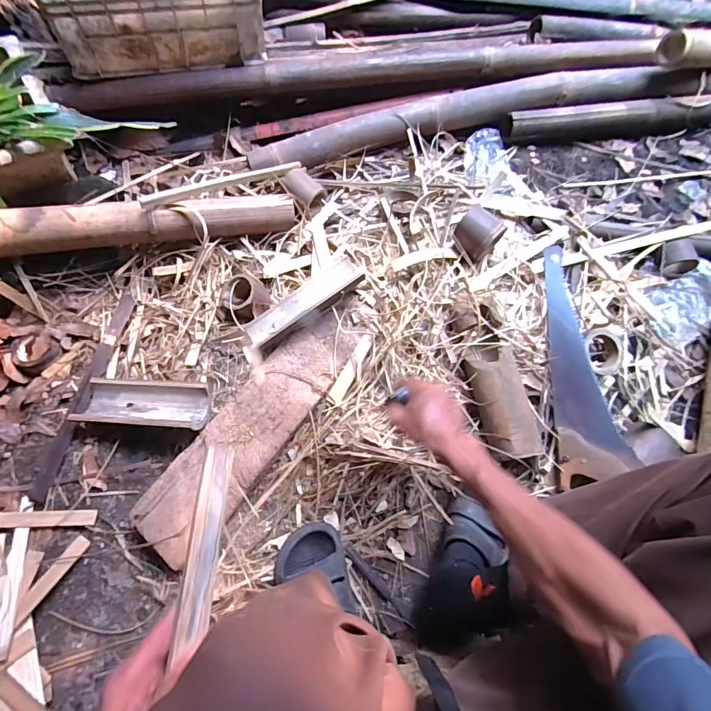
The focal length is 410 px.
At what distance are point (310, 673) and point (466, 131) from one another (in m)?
1.058

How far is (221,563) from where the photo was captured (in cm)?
63.6

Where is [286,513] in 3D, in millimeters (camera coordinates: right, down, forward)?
(-112, 258, 672)

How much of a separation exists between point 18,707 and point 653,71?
5.436ft

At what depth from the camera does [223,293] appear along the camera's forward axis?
79.3 centimetres

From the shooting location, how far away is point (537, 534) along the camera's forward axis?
0.389m

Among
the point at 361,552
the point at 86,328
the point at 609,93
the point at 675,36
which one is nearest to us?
the point at 361,552

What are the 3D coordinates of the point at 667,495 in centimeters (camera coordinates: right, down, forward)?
(29.3, 13.1, 38.7)

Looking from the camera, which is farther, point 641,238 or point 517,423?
point 641,238

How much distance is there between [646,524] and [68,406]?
2.819 ft

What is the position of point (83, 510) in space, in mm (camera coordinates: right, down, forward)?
(-438, 250, 661)

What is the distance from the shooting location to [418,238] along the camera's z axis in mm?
835

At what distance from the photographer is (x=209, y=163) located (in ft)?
3.094

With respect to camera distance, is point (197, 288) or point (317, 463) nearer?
point (317, 463)

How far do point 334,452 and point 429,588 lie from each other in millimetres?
252

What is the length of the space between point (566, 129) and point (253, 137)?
739mm

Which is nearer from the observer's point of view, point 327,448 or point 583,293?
point 327,448

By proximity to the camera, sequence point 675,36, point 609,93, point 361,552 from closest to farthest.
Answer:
point 361,552, point 675,36, point 609,93

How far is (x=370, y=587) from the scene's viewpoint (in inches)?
25.38

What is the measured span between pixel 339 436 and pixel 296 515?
144 mm

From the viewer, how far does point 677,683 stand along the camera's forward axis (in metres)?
0.248

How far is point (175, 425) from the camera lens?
0.645 m

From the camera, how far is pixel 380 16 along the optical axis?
1033 millimetres
